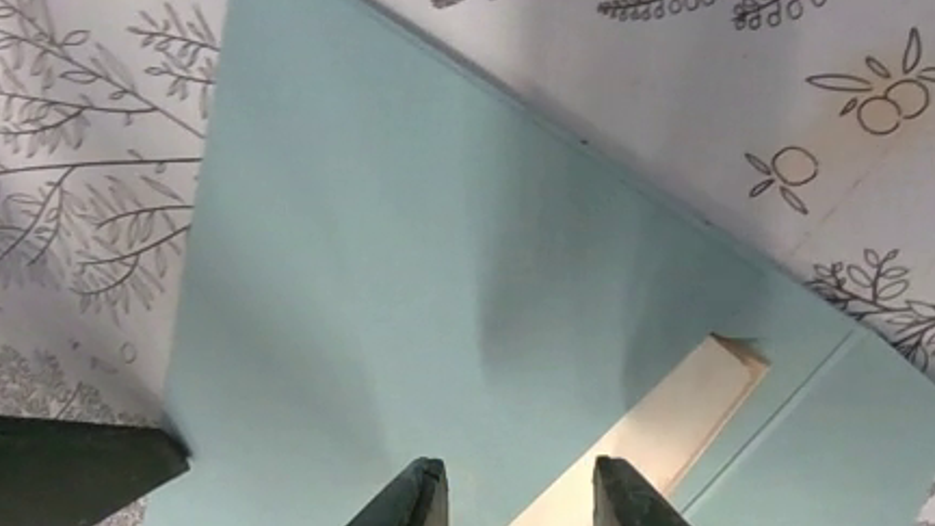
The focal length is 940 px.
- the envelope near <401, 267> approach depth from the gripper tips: 4 centimetres
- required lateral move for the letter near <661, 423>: right
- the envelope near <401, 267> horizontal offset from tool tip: left 2 centimetres
